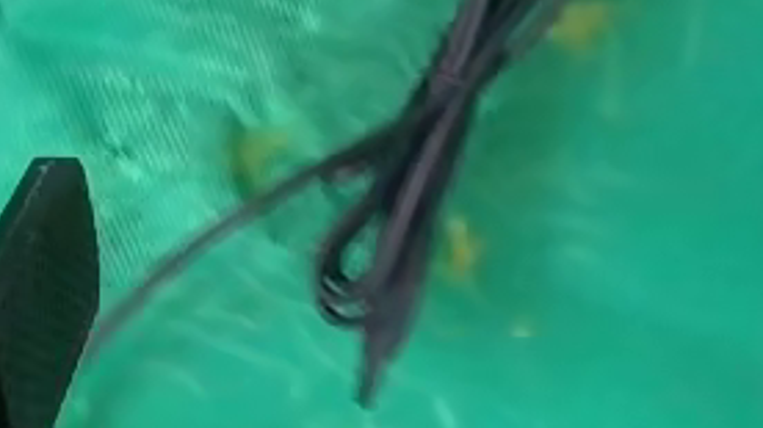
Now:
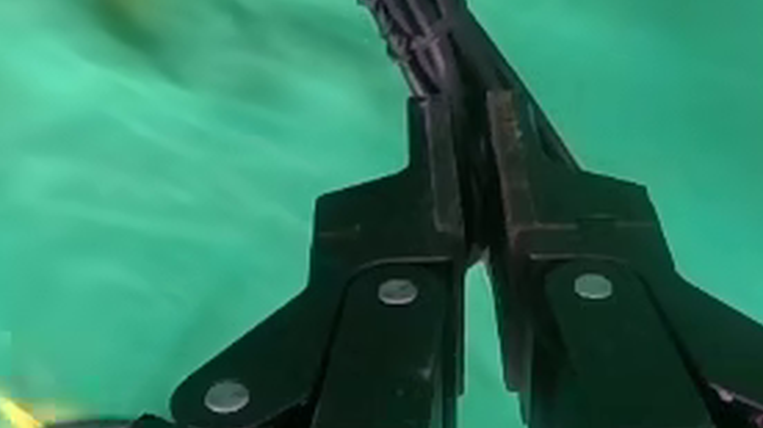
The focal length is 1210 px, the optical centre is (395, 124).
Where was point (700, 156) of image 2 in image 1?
[654, 375]
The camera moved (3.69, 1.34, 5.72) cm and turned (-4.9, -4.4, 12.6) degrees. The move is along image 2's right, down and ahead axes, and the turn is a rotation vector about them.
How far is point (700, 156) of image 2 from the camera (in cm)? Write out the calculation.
Match in image 1: (654, 375)
Lens distortion: small
Corrected for the turn = (654, 375) rotated by (4.9, 4.4, -12.6) degrees = (787, 201)
Shift in x = 787 − 700 = 87 px
Pixels from centre = 787 − 395 = 392 px
Depth = (focal length × move right − pixels from centre × move ahead) ÷ shift = (1210 × 3.69 − 392 × 5.72) ÷ 87 = (4464.9 − 2242.24) ÷ 87 = 2222.66 ÷ 87 = 25.5 cm
